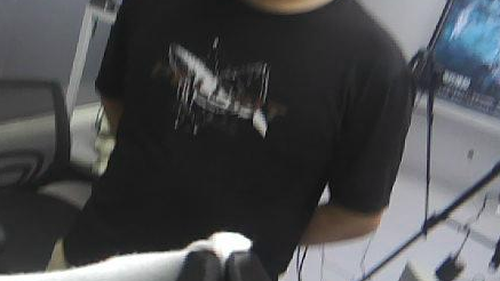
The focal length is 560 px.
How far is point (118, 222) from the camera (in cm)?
88.8
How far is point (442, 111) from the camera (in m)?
4.94
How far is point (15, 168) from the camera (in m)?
1.91
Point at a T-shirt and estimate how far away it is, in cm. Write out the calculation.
Location: (255, 106)
Opposite edges: (123, 107), (398, 161)
Span in the image = sqrt((398 - 123)^2 + (161 - 107)^2) = 280 px
Actual span: about 39.9 cm
Distance from the camera = focal length * actual span / span in the image = 560 * 39.9 / 280 = 79.8 cm
